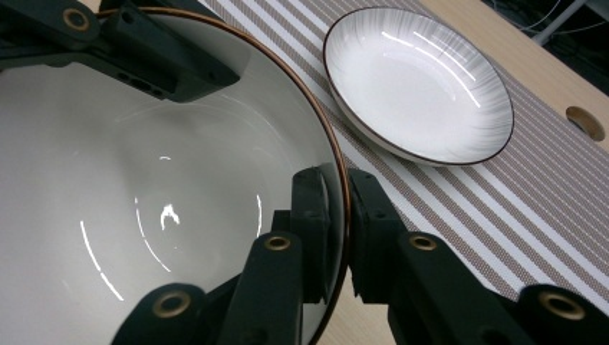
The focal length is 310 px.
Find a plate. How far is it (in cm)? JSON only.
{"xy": [420, 82], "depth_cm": 30.7}
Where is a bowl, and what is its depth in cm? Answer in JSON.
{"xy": [144, 187], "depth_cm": 13.8}
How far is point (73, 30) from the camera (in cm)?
7.1
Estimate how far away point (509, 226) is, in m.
0.260
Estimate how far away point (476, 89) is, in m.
0.310
